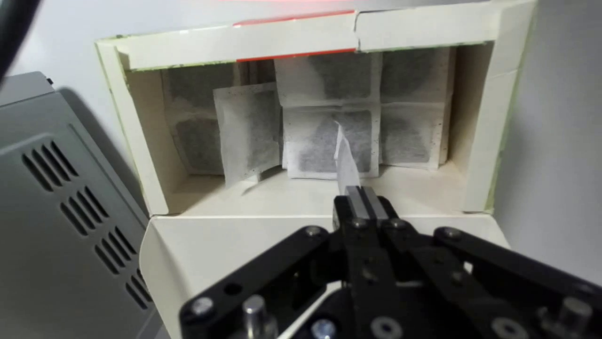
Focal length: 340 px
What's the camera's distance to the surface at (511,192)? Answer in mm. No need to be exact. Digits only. 354
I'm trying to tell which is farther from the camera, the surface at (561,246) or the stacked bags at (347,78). surface at (561,246)
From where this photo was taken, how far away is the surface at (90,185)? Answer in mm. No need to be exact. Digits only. 348
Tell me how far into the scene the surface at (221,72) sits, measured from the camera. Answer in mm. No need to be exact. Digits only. 278
